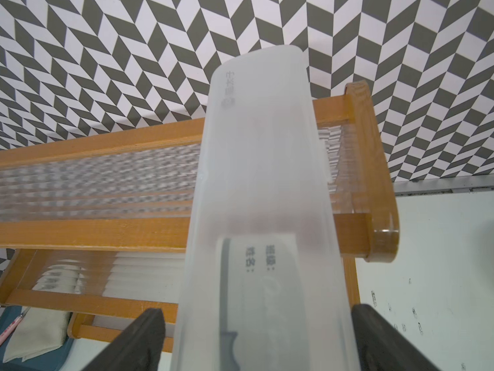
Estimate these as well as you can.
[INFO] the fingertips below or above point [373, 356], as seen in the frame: above
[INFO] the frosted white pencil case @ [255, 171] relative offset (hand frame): right: 0.4 centimeters / up: 4.1 centimeters / forward: 4.8 centimeters
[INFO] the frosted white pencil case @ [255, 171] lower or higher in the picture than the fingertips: higher
